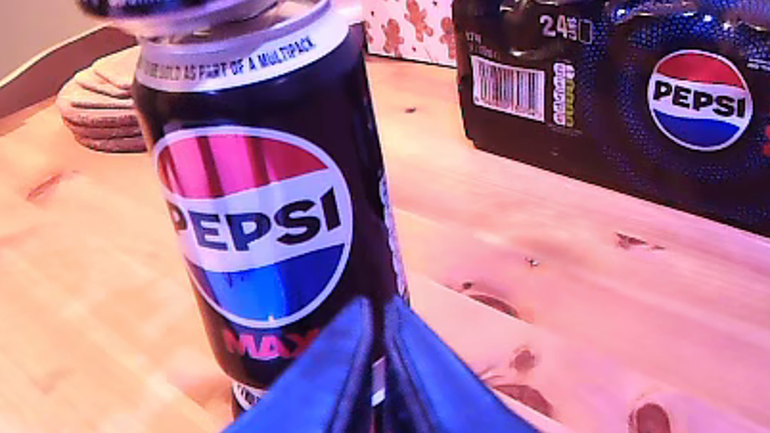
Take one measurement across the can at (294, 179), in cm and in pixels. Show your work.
Actual size ≈ 6.1 cm
Opposite edges: (171, 219), (380, 152)
Size in the image = √((380 - 171)² + (219 - 152)²) = 219 px
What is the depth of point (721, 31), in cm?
45.2
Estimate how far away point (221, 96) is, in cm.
21.4
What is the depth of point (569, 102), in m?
0.537
